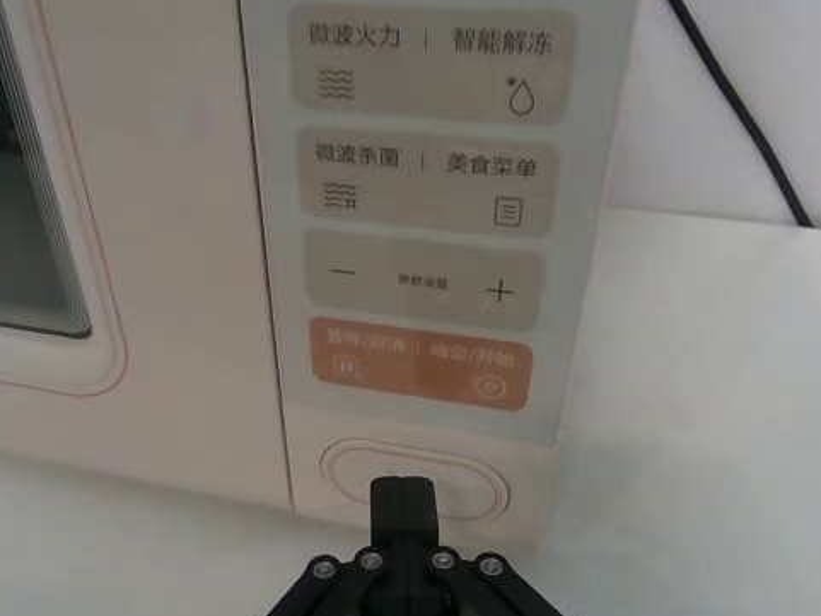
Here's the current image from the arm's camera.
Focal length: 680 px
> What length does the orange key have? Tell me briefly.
around 5.8 centimeters
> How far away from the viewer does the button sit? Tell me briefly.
Estimated at 19.8 centimeters.
